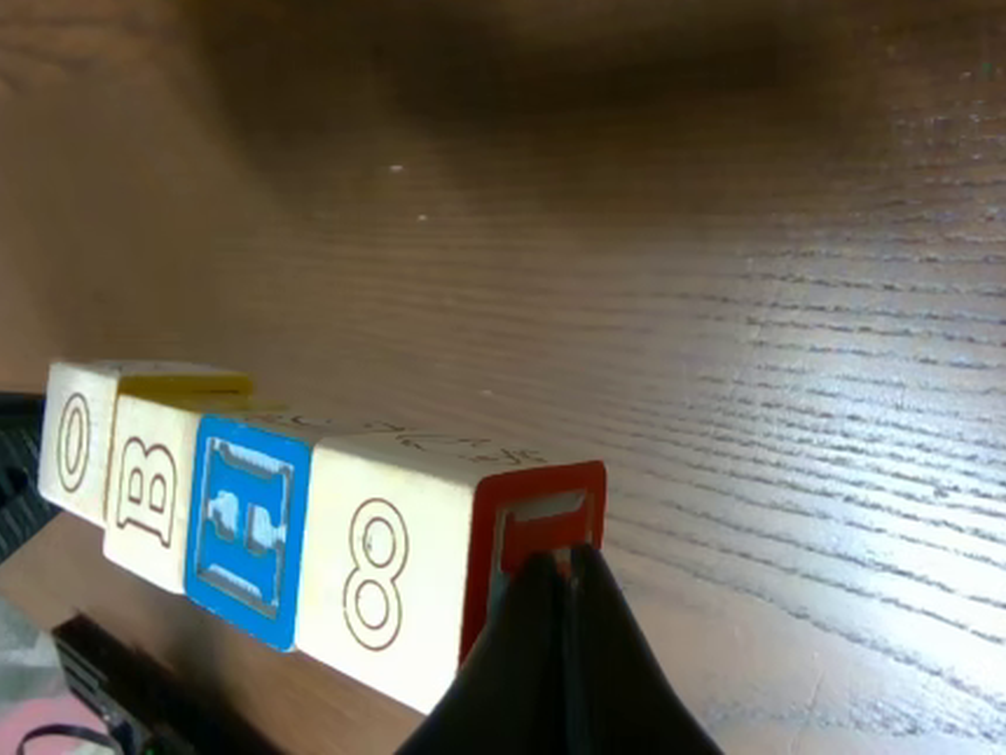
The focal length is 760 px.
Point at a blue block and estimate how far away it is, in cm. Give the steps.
Position in the image: (244, 564)
Endpoints: (237, 625), (256, 429)
Size in the image = √((256 - 237)² + (625 - 429)²) = 197 px
Physical size ≈ 2.9 cm
Depth = focal length × physical size / size in the image = 760 × 2.9 / 197 = 11.2 cm
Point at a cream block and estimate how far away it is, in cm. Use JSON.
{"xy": [87, 384], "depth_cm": 14.2}
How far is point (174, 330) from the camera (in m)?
0.358
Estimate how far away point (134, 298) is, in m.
0.376
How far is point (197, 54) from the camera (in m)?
0.286
